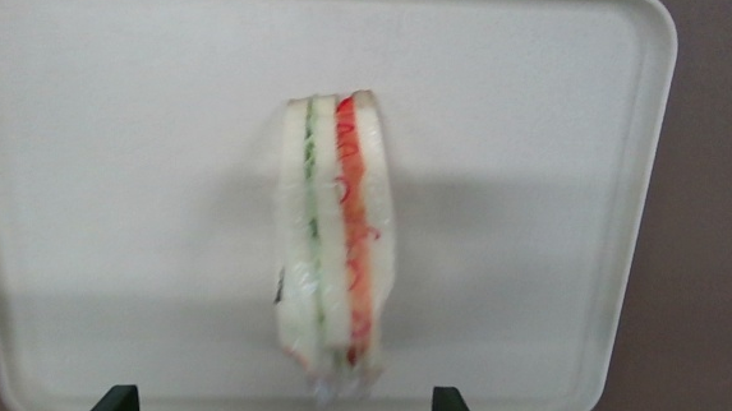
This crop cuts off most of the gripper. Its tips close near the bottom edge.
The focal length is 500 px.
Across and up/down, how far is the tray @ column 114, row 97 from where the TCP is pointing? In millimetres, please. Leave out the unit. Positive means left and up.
[102, 108]
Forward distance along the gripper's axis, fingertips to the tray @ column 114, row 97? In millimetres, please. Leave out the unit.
122
